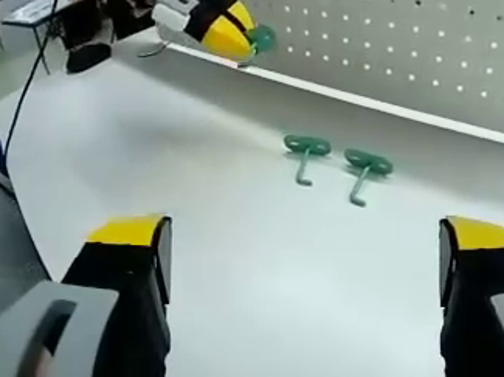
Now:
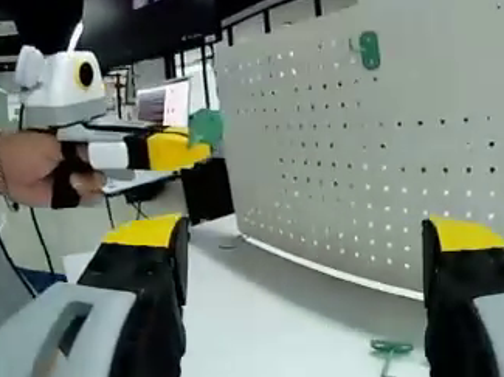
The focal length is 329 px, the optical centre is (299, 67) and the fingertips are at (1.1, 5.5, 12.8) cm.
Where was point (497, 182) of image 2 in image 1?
out of view
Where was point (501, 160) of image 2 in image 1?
out of view
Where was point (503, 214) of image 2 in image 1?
[428, 29]
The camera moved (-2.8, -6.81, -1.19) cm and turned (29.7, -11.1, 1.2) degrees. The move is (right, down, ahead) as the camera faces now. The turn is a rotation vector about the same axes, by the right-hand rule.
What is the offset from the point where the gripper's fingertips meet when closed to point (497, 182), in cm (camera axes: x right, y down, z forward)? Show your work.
In image 1: out of view, so can't triangulate
Estimated depth ≈ 26.6 cm
Right of the camera ≈ 19.4 cm
Down from the camera ≈ 11.3 cm
From the fingertips = (right, down, depth) - fingertips = (19.4, 11.3, 26.6) - (1.1, 5.5, 12.8) = (18.3, 5.8, 13.8) cm
Between the fingers? no
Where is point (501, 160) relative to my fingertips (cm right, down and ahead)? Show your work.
In image 1: out of view, so can't triangulate
Estimated depth ≈ 26.3 cm
Right of the camera ≈ 19.4 cm
Down from the camera ≈ 8.9 cm
From the fingertips = (right, down, depth) - fingertips = (19.4, 8.9, 26.3) - (1.1, 5.5, 12.8) = (18.3, 3.4, 13.5) cm
Between the fingers? no
